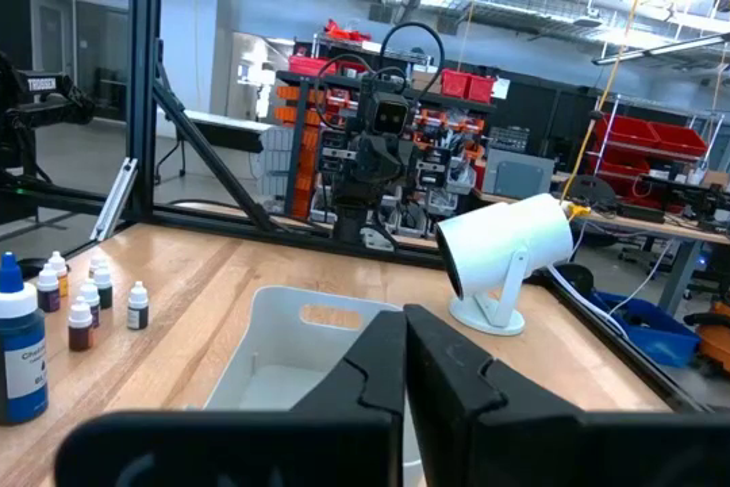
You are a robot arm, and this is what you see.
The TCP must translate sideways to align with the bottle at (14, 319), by 23.5 centimeters to the left.
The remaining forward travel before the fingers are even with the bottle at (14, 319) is 15.0 centimeters.
